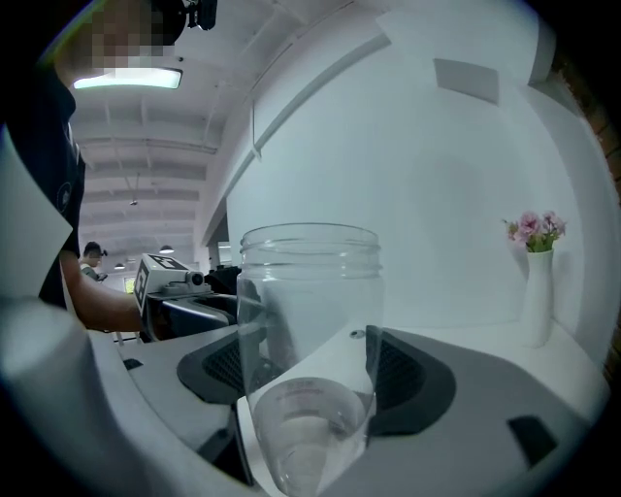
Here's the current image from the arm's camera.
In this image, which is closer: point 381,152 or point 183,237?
point 381,152

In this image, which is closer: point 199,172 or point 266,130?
point 266,130

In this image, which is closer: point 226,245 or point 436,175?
point 436,175

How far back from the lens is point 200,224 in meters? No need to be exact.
3.8 m

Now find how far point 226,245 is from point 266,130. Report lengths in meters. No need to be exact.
5.1 m

